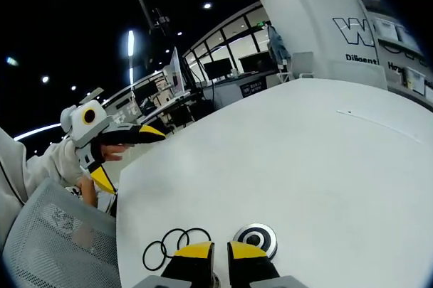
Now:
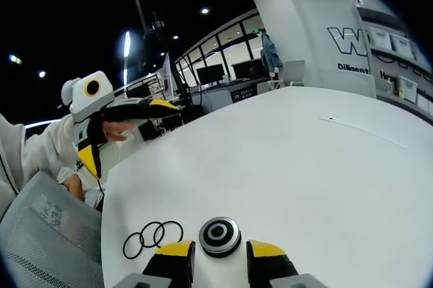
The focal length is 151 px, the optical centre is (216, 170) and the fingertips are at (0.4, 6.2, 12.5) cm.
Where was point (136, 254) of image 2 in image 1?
[158, 265]
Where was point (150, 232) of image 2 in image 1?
[173, 241]
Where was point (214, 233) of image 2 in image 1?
[250, 242]
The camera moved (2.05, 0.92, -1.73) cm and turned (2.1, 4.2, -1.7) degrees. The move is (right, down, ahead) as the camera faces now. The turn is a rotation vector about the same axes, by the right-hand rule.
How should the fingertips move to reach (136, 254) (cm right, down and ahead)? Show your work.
Same point in image 1: (158, 265)
Lens distortion: noticeable, but triangulation still works here
Without the rotation = (158, 265) rotated by (-2.1, -4.2, 1.7) degrees = (140, 274)
Parallax in y = 274 - 254 = 20 px
Pixels from centre = 274 - 170 = 104 px
Depth = (focal length * move down - pixels from centre * move ahead) / parallax = (151 * 0.92 - 104 * (-1.73)) / 20 = (138.92 - (-179.92)) / 20 = 318.84 / 20 = 15.9 cm
Right of the camera ≈ -10.7 cm
Down from the camera ≈ 11.2 cm
Offset = (right, down, depth) - fingertips = (-10.7, 11.2, 15.9) - (0.4, 6.2, 12.5) = (-11.1, 5.0, 3.4) cm
Between the fingers? no
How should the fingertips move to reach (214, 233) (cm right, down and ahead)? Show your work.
Same point in image 1: (250, 242)
Lens distortion: too large to triangulate
Depth ≈ 13.8 cm
Right of the camera ≈ -0.2 cm
Down from the camera ≈ 6.1 cm
Offset = (right, down, depth) - fingertips = (-0.2, 6.1, 13.8) - (0.4, 6.2, 12.5) = (-0.6, -0.1, 1.3) cm
Between the fingers? maybe
